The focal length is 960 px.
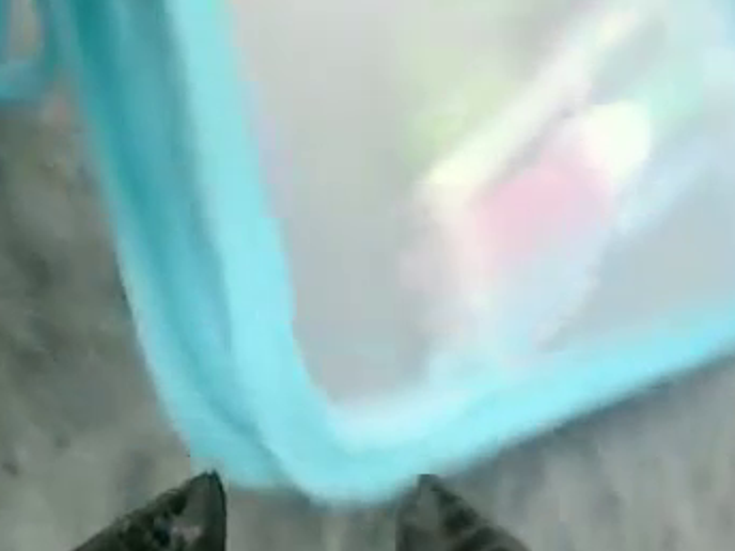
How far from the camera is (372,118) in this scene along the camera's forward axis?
204 millimetres

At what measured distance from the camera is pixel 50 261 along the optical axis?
18.0 centimetres

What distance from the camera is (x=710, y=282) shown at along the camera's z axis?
0.838ft

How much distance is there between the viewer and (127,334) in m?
0.18

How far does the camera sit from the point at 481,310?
213mm

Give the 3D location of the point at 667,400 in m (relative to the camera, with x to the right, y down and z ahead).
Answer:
(0.073, 0.031, 0.237)

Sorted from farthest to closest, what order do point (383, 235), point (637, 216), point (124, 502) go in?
point (637, 216) > point (383, 235) > point (124, 502)

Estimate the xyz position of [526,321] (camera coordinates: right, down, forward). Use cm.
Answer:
(3.6, 1.0, 21.9)

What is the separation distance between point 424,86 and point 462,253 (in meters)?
0.04

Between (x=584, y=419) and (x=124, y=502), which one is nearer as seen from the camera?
(x=124, y=502)

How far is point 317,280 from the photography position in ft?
0.64

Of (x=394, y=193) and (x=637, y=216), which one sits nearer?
(x=394, y=193)

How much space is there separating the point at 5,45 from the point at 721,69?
0.20m

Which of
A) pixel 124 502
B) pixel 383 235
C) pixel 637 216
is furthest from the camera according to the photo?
pixel 637 216

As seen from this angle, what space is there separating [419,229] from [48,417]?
8.7 cm

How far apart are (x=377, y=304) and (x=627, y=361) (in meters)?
0.07

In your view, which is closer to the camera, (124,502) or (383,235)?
(124,502)

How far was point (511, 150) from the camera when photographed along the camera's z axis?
22.9cm

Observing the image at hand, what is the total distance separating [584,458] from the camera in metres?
0.22

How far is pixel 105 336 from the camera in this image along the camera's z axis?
18.0 cm

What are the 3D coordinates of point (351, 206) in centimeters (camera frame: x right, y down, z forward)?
(-0.3, -1.4, 20.0)

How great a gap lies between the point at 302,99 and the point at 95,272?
0.178 feet

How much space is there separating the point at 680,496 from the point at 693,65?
0.401ft
